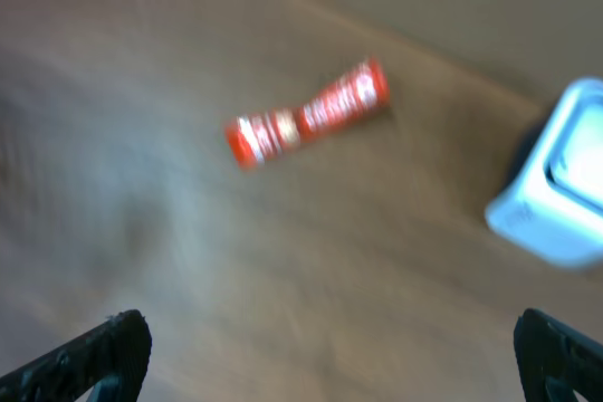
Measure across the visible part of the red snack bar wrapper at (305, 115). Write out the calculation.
Physical span ≈ 15.3 cm
Edge pixels: (231, 149), (386, 79)
Span in pixels = √((386 − 231)² + (149 − 79)²) = 170 px
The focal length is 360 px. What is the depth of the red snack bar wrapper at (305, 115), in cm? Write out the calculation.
Depth = focal length × physical span ÷ span in pixels = 360 × 15.3 ÷ 170 = 32.4 cm
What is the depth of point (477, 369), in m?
0.28
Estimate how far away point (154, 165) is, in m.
0.31
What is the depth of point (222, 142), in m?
0.32
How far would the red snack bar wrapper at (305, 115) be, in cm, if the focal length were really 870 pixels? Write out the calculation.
Depth = focal length × physical span ÷ span in pixels = 870 × 15.3 ÷ 170 = 78.3 cm
